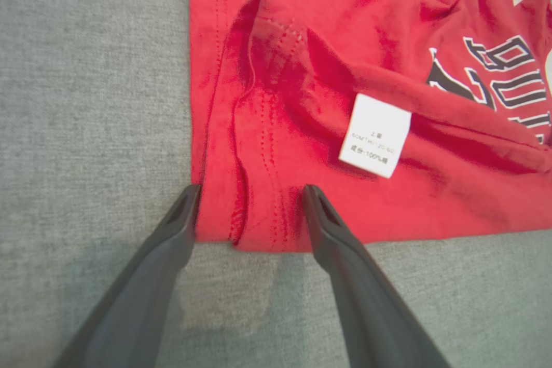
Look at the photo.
### Range to the garment?
173mm

### Before the grasp: does the white label near (380, 123) fit within a 47mm grip aperture? Answer yes or no.
Yes

### Please estimate how far the white label near (380, 123) lies from the garment near (460, 60).
128mm

### please estimate depth for the white label near (380, 123)
109mm

